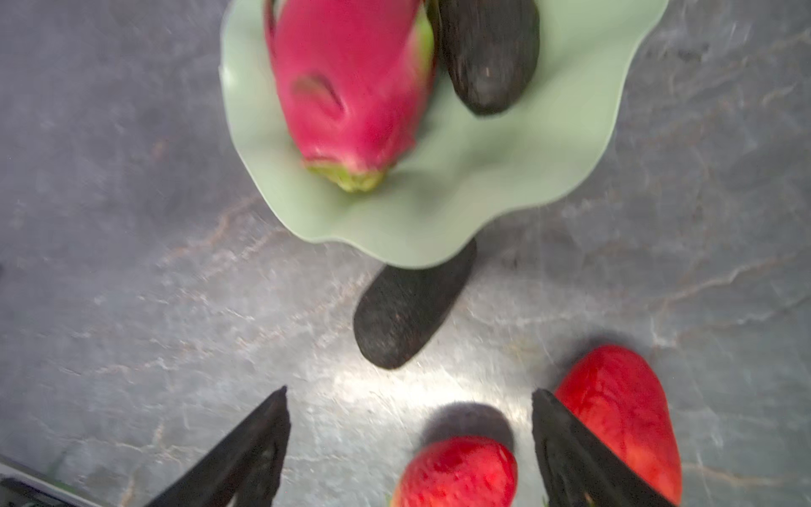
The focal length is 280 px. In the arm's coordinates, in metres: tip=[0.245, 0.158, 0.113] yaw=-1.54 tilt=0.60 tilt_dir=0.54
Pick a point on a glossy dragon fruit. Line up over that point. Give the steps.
Glossy dragon fruit: at (350, 50)
Going straight down, the gripper lands at: (453, 332)
Error right in the picture ≈ -0.031 m
Error up in the picture ≈ 0.133 m
Picture right, in the arm's axes = (cos(yaw), sin(yaw)) = (cos(-1.54), sin(-1.54)) = (0.031, -1.000)
Picture up, in the arm's axes = (-sin(yaw), cos(yaw)) = (1.000, 0.031)
Move = error right * picture right + error up * picture up = -0.031 * (0.031, -1.000) + 0.133 * (1.000, 0.031) = (0.132, 0.035) m
Goal = tip + move = (0.245, 0.158) + (0.132, 0.035) = (0.377, 0.193) m
Length of the move = sqrt(0.132^2 + 0.035^2) = 0.137 m
Lined up to begin with (within 0.02 m)? 0.137 >= 0.02, so no
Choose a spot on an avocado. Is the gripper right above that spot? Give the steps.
Avocado: at (488, 30)
Going straight down, the gripper lands at: (453, 332)
Error right in the picture ≈ 0.028 m
Error up in the picture ≈ 0.151 m
Picture right, in the arm's axes = (cos(yaw), sin(yaw)) = (cos(-1.54), sin(-1.54)) = (0.031, -1.000)
Picture up, in the arm's axes = (-sin(yaw), cos(yaw)) = (1.000, 0.031)
Move = error right * picture right + error up * picture up = 0.028 * (0.031, -1.000) + 0.151 * (1.000, 0.031) = (0.152, -0.023) m
Goal = tip + move = (0.245, 0.158) + (0.152, -0.023) = (0.397, 0.135) m
Length of the move = sqrt(0.152^2 + (-0.023)^2) = 0.154 m
Lined up (within 0.02 m)? 0.154 >= 0.02, so no
